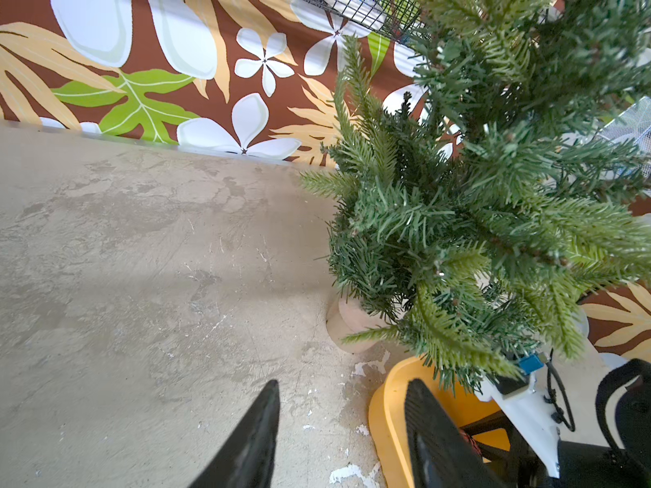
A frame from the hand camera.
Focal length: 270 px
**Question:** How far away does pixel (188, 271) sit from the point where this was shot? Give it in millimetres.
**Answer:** Looks like 362 mm.

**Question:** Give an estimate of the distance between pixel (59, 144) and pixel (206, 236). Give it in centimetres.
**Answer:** The distance is about 24.2 cm.

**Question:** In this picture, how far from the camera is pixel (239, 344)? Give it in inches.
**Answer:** 12.9 in, roughly.

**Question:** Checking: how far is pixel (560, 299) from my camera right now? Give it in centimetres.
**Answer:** About 13.8 cm from the camera.

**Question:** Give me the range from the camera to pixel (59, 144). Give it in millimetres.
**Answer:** The camera is 416 mm from pixel (59, 144).

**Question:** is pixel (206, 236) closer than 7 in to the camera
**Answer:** Nope

